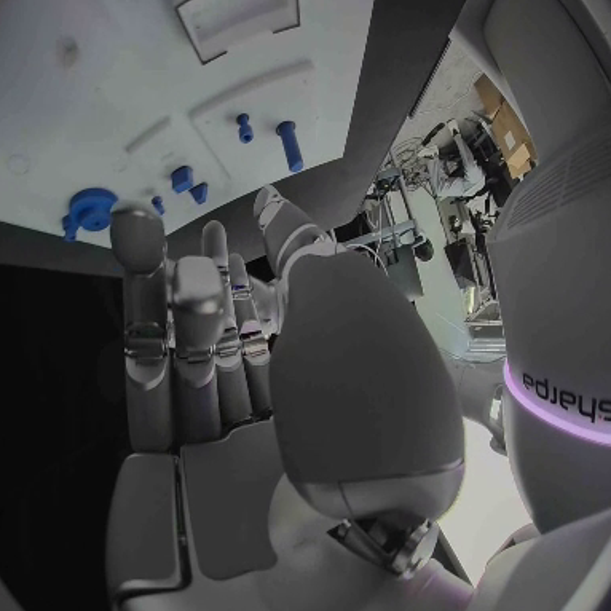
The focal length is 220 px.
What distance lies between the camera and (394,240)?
1.48m

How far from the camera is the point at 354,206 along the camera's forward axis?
556mm

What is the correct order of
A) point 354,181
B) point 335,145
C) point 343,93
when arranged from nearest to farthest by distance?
point 343,93, point 335,145, point 354,181

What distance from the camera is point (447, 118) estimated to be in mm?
1625

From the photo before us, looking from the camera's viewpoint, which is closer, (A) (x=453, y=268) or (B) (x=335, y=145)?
(B) (x=335, y=145)

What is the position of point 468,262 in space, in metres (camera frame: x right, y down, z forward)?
(2.178, -0.431, 2.385)

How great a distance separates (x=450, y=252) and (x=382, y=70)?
327.2 cm

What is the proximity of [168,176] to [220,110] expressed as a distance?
8.9 centimetres

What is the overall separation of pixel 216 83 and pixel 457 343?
12.908 ft

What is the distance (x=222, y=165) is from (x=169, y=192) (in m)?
0.07

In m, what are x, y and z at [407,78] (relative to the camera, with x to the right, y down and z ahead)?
(0.121, -0.204, 0.176)

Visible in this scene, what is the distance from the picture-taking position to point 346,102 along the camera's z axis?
0.19m

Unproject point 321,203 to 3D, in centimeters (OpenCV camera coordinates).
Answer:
(3.7, -18.1, 45.5)

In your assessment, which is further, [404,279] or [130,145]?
[404,279]

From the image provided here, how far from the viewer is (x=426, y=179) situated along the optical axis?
8.271ft

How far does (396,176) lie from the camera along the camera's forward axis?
1.35 metres

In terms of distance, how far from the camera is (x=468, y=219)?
2.15 meters

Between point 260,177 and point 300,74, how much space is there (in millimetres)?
149

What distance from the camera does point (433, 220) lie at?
2.81 meters

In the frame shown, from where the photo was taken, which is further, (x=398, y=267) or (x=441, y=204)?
(x=441, y=204)

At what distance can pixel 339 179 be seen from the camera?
1.230ft

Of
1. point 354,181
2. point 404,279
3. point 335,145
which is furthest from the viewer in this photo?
point 404,279

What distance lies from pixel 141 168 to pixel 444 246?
356.9cm
